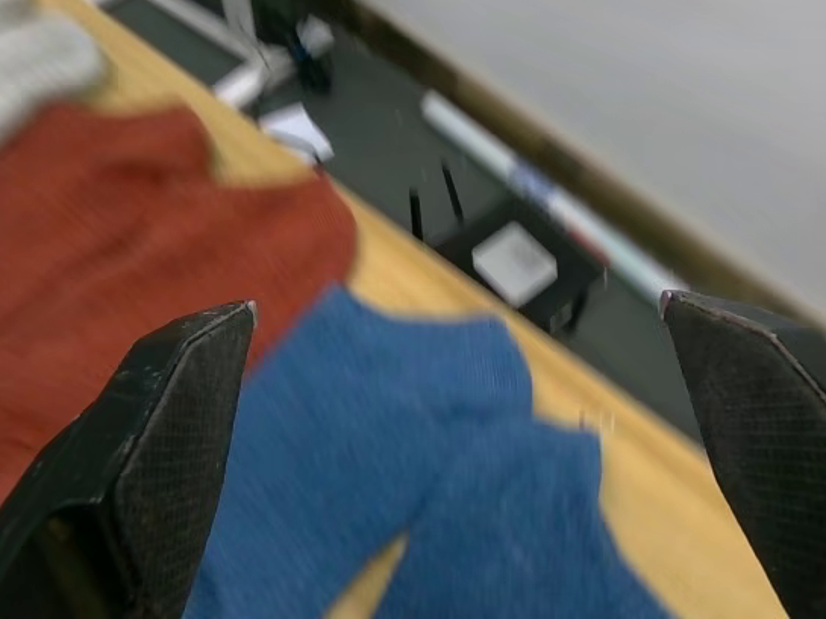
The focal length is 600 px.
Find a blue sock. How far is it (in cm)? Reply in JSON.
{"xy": [359, 407], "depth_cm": 20.9}
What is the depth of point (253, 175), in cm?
26.5
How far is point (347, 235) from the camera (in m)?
0.24
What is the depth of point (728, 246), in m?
0.89
